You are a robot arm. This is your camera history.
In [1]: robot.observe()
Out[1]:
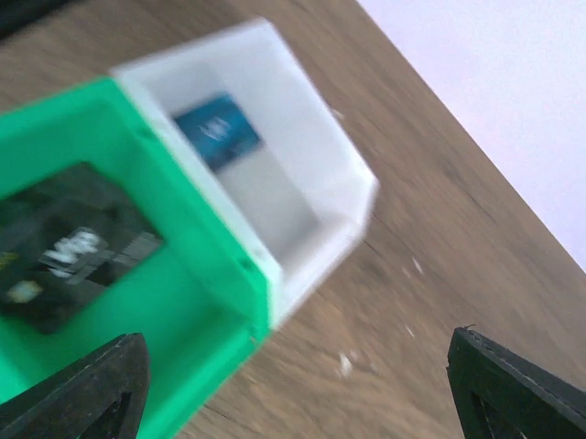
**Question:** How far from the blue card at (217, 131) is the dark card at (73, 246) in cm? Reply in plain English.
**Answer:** The blue card at (217, 131) lies at a distance from the dark card at (73, 246) of about 13.7 cm.

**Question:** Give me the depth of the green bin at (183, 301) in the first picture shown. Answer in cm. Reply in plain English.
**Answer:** The photo places the green bin at (183, 301) in the first picture shown at a depth of 25.2 cm.

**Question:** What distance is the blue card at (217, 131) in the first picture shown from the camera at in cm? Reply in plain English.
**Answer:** From the look of it, the blue card at (217, 131) in the first picture shown is 29.2 cm from the camera.

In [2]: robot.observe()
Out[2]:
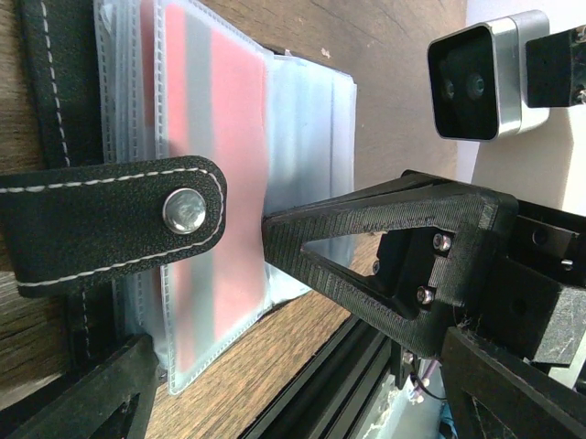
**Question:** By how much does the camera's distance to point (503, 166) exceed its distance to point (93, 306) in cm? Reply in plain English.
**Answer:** The extra depth of point (503, 166) over point (93, 306) is 6.7 cm.

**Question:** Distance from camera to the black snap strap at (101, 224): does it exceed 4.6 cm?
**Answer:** Yes.

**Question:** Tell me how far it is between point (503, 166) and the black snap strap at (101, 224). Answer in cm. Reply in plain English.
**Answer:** Measured point to point, point (503, 166) and the black snap strap at (101, 224) are 15.4 cm apart.

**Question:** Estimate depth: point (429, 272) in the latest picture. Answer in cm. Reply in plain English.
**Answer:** The depth at point (429, 272) in the latest picture is 12.8 cm.

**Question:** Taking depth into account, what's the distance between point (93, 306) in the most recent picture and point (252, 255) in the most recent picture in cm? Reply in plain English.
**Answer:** The straight-line distance between point (93, 306) in the most recent picture and point (252, 255) in the most recent picture is 5.3 cm.

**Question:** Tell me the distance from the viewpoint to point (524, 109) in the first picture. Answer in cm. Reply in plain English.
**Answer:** The depth of point (524, 109) in the first picture is 44.3 cm.

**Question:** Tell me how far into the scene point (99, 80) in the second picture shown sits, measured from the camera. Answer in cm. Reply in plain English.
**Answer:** The depth of point (99, 80) in the second picture shown is 7.9 cm.

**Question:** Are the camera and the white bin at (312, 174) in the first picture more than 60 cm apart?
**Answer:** No.

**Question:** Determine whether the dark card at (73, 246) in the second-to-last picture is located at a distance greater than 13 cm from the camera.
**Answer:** Yes.

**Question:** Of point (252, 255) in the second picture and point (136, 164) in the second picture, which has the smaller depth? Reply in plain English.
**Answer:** Between point (252, 255) in the second picture and point (136, 164) in the second picture, the one closer to the camera is point (136, 164) in the second picture.

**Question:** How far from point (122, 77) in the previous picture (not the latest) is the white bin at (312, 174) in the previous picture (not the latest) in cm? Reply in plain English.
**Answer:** A straight line from the white bin at (312, 174) in the previous picture (not the latest) to point (122, 77) in the previous picture (not the latest) would be 15.9 cm long.

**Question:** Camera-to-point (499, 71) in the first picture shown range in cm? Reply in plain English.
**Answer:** Looking through the camera, point (499, 71) in the first picture shown is about 42.3 cm away.

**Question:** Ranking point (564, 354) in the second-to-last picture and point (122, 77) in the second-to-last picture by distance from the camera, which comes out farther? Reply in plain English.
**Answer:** For point (564, 354) in the second-to-last picture versus point (122, 77) in the second-to-last picture, the deeper object is point (564, 354) in the second-to-last picture.

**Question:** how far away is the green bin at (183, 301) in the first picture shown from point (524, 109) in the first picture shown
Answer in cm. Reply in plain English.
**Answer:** The real-world distance between point (524, 109) in the first picture shown and the green bin at (183, 301) in the first picture shown is approximately 45.5 cm.

